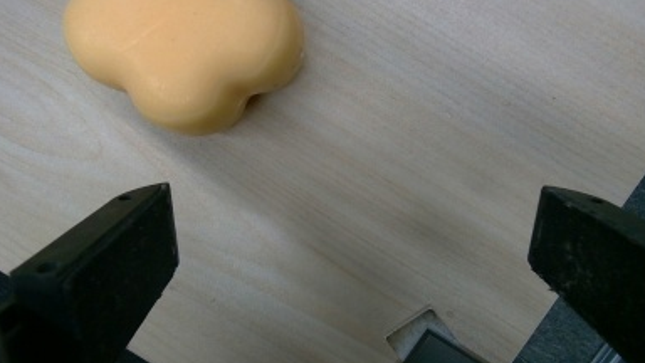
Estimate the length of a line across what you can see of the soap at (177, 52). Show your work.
Real size ~ 6.1 cm
Opposite edges: (71, 52), (303, 52)
Apparent size = 303 - 71 = 232 px
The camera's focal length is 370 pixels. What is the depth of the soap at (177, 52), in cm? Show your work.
Depth = focal length * real size / apparent size = 370 * 6.1 / 232 = 9.7 cm
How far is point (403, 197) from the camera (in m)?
0.127
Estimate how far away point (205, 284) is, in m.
0.134
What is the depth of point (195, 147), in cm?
13.0
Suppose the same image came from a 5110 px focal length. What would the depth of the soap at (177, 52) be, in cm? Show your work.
Depth = focal length * real size / apparent size = 5110 * 6.1 / 232 = 134.4 cm
